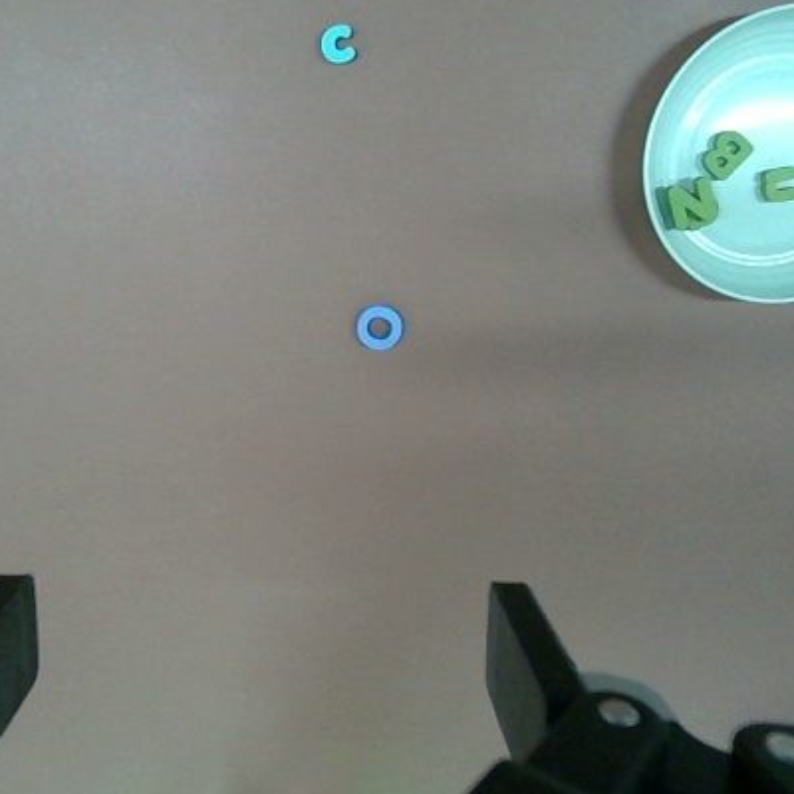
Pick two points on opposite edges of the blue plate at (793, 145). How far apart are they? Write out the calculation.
True size: about 19.7 cm
Edges: (792, 4), (792, 300)
Apparent size = 300 - 4 = 296 px
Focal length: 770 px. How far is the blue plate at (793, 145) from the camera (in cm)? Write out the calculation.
Depth = focal length * true size / apparent size = 770 * 19.7 / 296 = 51.2 cm
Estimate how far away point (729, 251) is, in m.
0.545
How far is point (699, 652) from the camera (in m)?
0.625
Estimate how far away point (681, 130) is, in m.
0.527
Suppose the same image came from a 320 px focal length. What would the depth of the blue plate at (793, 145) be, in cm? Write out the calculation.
Depth = focal length * true size / apparent size = 320 * 19.7 / 296 = 21.3 cm
